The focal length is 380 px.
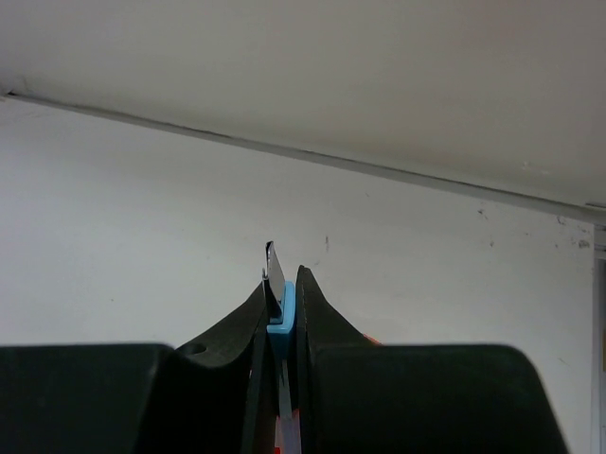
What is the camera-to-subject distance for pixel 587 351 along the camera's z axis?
12.37 inches

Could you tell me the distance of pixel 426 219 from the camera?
0.424 meters

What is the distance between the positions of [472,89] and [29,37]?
0.713 metres

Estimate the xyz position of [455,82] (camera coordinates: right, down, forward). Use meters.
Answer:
(0.153, -0.149, 0.377)

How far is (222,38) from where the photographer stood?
0.459 m

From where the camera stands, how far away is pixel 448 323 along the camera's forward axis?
13.59 inches

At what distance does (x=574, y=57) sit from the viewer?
1.037ft

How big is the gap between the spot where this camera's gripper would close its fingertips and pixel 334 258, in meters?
0.261

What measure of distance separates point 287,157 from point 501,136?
26.7cm

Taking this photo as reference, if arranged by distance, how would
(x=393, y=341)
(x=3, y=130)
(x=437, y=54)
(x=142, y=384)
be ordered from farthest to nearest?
(x=3, y=130), (x=437, y=54), (x=393, y=341), (x=142, y=384)

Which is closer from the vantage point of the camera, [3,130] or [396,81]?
[396,81]

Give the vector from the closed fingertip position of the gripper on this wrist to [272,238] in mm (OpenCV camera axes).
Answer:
(-33, -9, 287)

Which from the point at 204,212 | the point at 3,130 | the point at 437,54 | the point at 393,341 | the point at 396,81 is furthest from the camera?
the point at 3,130

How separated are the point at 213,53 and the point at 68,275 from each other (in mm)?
330

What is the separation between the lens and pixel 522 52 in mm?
330

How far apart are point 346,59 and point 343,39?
2.2 centimetres

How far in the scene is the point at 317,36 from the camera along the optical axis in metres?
0.404

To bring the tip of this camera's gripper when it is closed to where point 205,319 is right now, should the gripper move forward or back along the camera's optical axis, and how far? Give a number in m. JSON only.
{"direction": "forward", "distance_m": 0.232}

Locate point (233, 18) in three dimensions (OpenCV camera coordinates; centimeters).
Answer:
(-8.3, -24.6, 43.2)

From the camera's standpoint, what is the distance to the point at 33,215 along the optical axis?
20.47 inches

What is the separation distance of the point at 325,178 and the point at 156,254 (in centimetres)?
22.9

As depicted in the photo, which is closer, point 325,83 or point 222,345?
point 222,345

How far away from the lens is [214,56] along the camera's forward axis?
487 mm

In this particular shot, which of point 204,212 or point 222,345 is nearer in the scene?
point 222,345

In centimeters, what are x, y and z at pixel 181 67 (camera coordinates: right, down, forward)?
(-17.6, -23.1, 52.9)

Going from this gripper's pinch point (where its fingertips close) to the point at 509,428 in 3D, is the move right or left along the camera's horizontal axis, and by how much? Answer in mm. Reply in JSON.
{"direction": "right", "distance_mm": 21}

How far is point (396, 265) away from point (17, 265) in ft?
1.514
